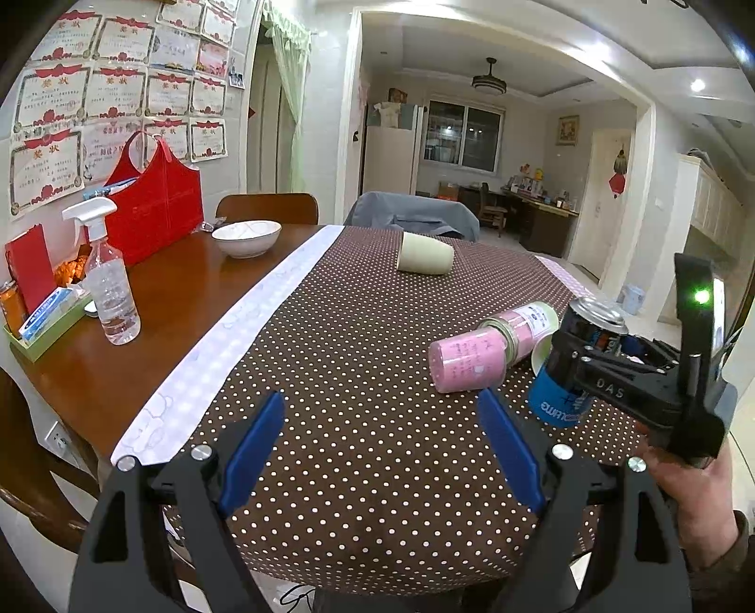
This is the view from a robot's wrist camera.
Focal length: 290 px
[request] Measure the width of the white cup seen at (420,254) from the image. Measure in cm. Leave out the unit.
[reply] 7.3
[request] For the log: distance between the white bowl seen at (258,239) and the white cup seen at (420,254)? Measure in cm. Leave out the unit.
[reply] 34.2
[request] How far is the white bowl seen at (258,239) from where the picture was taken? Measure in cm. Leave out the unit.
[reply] 57.0
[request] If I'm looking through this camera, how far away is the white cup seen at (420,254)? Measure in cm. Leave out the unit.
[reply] 54.3
